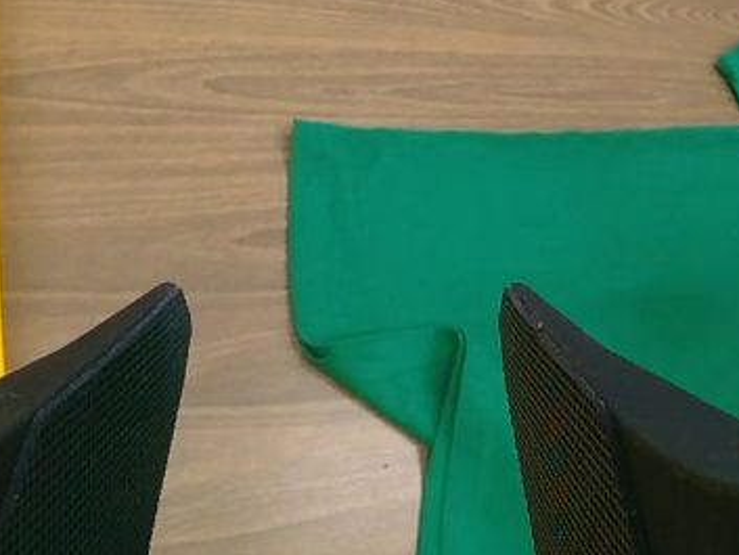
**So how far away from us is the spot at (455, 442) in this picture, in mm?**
~429 millimeters.

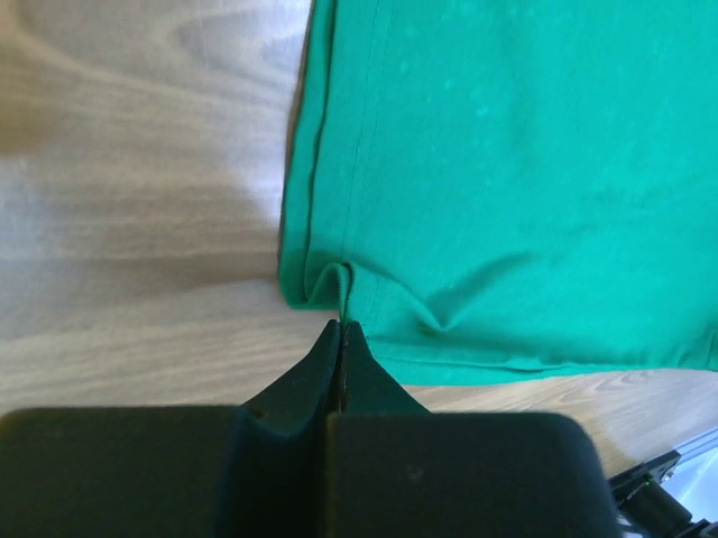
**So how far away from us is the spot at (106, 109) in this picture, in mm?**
~114 millimeters.

